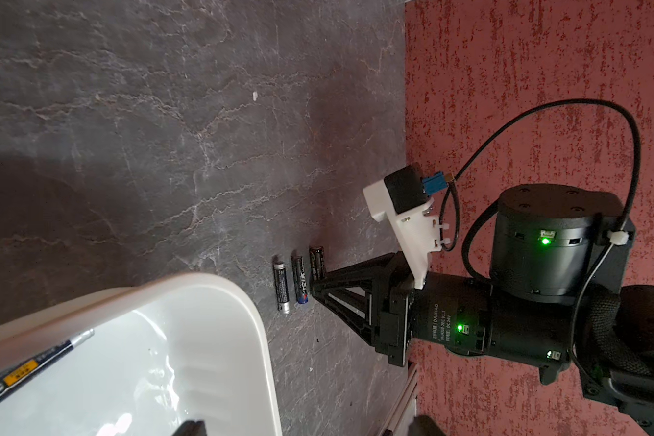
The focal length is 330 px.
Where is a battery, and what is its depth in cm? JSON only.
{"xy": [302, 299], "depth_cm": 31.3}
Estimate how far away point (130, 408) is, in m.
0.173
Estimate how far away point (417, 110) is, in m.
0.680
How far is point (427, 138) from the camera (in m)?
0.676
